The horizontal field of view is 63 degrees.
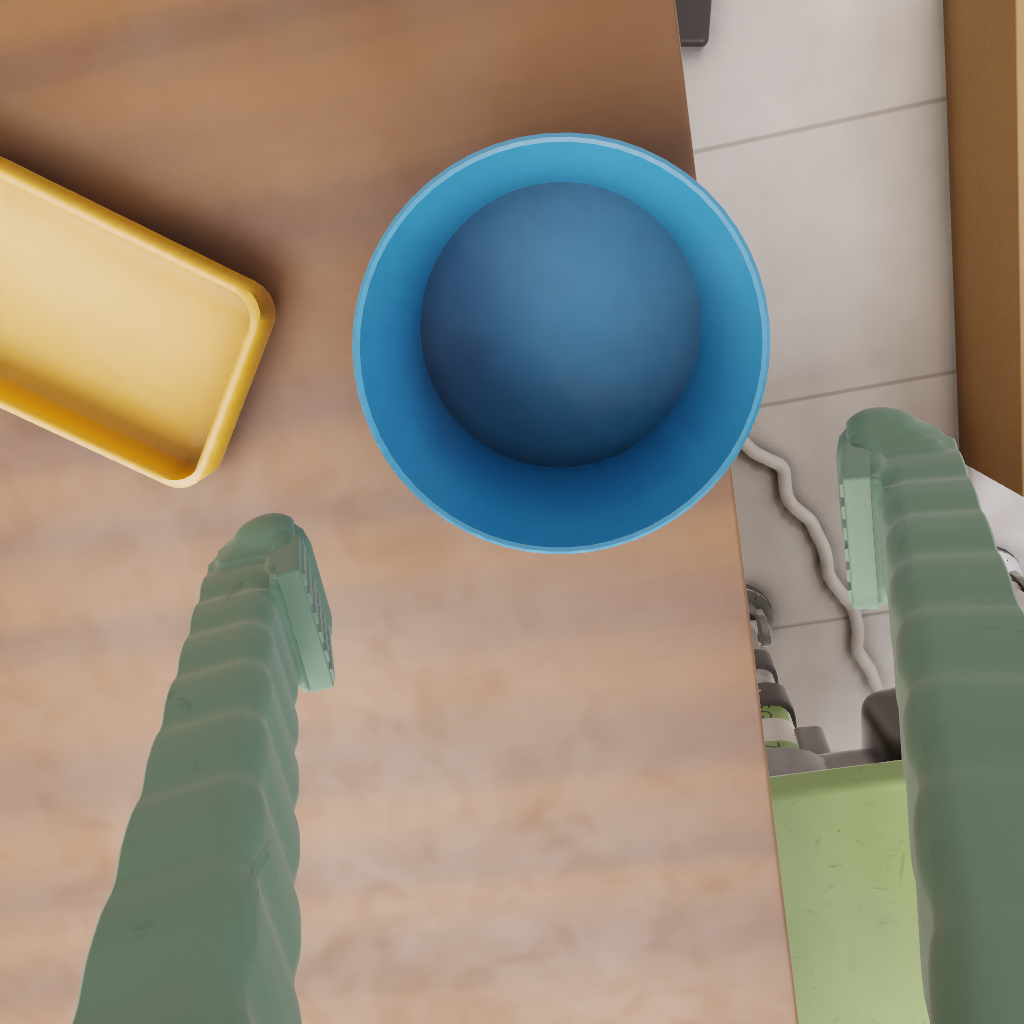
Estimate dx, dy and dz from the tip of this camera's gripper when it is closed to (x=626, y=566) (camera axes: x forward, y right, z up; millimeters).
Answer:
(59, 23, -14)

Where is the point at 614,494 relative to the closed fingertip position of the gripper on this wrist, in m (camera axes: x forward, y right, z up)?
(0.009, 0.013, 0.010)

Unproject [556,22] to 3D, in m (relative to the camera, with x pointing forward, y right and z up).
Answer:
(0.242, 0.013, 0.141)

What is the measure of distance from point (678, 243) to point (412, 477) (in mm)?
108

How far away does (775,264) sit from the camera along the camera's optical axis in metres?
0.97

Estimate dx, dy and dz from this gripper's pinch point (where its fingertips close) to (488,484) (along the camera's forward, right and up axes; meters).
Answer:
(0.013, -0.023, 0.013)

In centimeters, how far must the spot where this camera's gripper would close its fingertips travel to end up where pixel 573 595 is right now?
6.8

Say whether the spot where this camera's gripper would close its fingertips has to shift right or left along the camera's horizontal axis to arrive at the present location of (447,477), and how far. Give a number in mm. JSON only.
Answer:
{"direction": "left", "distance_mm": 34}

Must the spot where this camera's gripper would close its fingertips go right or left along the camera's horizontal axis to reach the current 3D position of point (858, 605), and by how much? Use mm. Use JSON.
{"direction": "right", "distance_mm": 63}

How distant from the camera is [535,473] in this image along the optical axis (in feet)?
0.88

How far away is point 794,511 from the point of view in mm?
1044

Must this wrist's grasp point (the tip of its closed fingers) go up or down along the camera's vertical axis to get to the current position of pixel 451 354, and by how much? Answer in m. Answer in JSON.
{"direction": "up", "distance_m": 0.055}

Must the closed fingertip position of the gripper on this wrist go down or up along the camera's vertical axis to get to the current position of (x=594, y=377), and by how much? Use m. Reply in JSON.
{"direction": "up", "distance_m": 0.047}

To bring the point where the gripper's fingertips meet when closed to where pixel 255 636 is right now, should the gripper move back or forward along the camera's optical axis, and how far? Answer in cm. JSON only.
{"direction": "back", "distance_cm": 6.3}

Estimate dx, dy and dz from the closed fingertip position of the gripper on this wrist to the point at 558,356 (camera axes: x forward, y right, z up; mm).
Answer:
(29, -2, 54)

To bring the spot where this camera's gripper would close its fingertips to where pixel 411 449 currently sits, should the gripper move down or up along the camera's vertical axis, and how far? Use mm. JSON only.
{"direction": "up", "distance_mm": 22}

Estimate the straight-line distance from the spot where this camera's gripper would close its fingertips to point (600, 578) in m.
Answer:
0.07

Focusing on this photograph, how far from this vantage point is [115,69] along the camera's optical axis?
0.827ft

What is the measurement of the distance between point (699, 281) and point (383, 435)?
10.6 centimetres

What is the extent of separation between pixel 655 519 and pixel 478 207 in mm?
107
